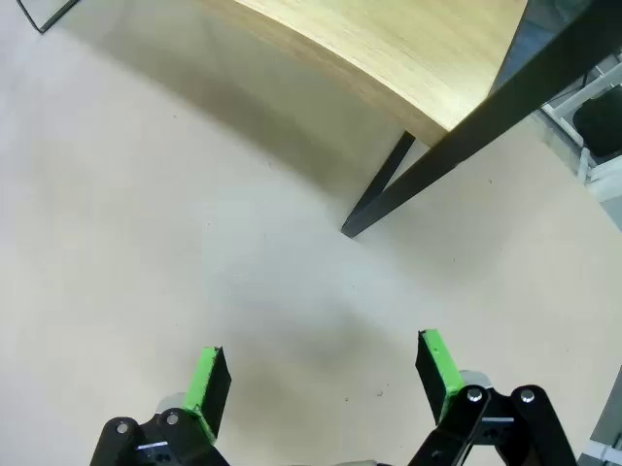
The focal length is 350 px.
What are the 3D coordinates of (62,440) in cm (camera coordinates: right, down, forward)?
(-23.2, 18.8, 24.3)

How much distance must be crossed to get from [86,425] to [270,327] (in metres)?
0.199

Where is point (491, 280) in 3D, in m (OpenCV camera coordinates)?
(0.145, 0.028, 0.251)

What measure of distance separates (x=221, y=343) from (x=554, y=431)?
0.741ft

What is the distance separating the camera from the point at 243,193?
0.264 metres

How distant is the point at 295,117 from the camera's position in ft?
0.886

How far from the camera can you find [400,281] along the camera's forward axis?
25.3 cm

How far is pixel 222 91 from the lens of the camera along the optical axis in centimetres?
27.5

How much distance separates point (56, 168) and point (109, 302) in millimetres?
143

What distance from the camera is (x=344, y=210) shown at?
26.0cm

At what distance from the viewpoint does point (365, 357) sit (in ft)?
0.812

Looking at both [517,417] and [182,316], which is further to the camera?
[182,316]

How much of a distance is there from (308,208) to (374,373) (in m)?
0.132

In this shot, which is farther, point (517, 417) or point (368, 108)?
point (368, 108)

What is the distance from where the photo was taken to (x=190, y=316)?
25.4cm

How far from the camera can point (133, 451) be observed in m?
0.079

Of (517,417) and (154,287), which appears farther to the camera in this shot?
(154,287)

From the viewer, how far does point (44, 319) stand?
0.257m

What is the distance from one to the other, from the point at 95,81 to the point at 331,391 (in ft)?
1.170

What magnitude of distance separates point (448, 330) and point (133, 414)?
0.261m

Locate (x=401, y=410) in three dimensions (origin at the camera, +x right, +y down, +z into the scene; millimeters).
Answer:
(73, 126, 242)
